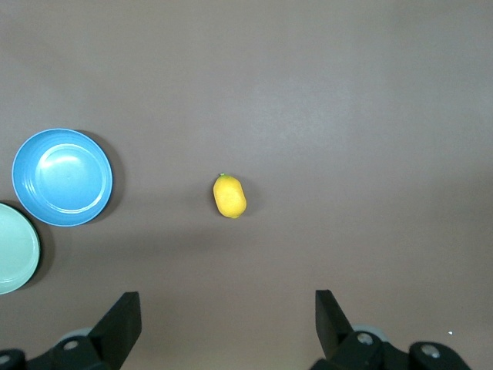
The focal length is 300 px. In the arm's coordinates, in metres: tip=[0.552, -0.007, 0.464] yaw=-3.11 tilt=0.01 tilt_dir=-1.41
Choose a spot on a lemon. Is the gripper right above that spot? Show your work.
Lemon: pixel (229, 198)
Going straight down, the gripper lands at: (240, 194)
Gap right in the image ≈ -0.020 m
Gap up in the image ≈ -0.006 m
Image right, in the arm's axes = (cos(yaw), sin(yaw)) = (cos(-3.11), sin(-3.11)) = (-1.000, -0.032)
Image up, in the arm's axes = (-sin(yaw), cos(yaw)) = (0.032, -1.000)
Move = gap right × image right + gap up × image up = -0.020 × (-1.000, -0.032) + (-0.006) × (0.032, -1.000) = (0.020, 0.007) m
Goal = tip + move = (0.552, -0.007) + (0.020, 0.007) = (0.572, 0.000) m
Length of the move = √(0.020² + 0.007²) = 0.021 m
Lined up (within 0.02 m)? 0.021 ≥ 0.02, so no
